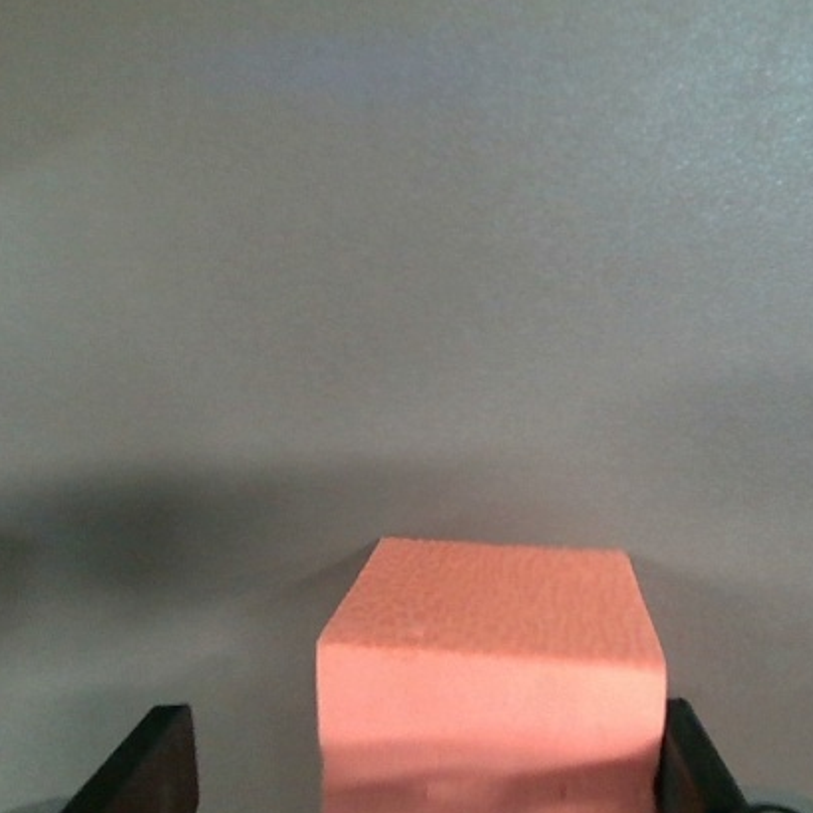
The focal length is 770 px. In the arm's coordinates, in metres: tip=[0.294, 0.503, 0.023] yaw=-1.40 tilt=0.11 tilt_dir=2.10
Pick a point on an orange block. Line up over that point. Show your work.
Orange block: at (491, 676)
Going straight down, the gripper lands at: (424, 710)
Gap right in the picture ≈ 0.017 m
Gap up in the picture ≈ 0.023 m
Picture right, in the arm's axes = (cos(yaw), sin(yaw)) = (cos(-1.40), sin(-1.40)) = (0.170, -0.985)
Picture up, in the arm's axes = (-sin(yaw), cos(yaw)) = (0.985, 0.170)
Move = gap right × picture right + gap up × picture up = 0.017 × (0.170, -0.985) + 0.023 × (0.985, 0.170) = (0.026, -0.013) m
Goal = tip + move = (0.294, 0.503) + (0.026, -0.013) = (0.320, 0.490) m
Distance to move = √(0.026² + (-0.013)²) = 0.029 m
Lined up before moving (within 0.02 m)? 0.029 ≥ 0.02, so no
